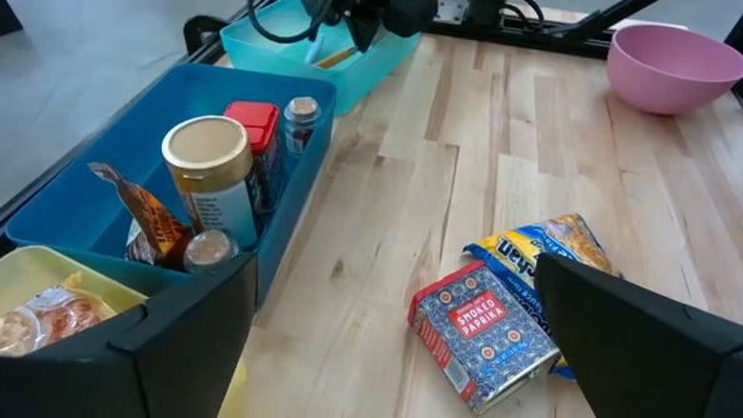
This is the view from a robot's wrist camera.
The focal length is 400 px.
Operator: Counting objects from the left edge of the photo, would the brown pouch at (159,236) be counted before the ramen packet at (508,250)?
Robot: Yes.
Operator: Is it false that the brown pouch at (159,236) sits left of the photo's centre?
Robot: No.
Operator: Which has less clearance from the photo's top edge, the tan-lidded jar at (204,144) or the ramen packet at (508,250)?
Robot: The tan-lidded jar.
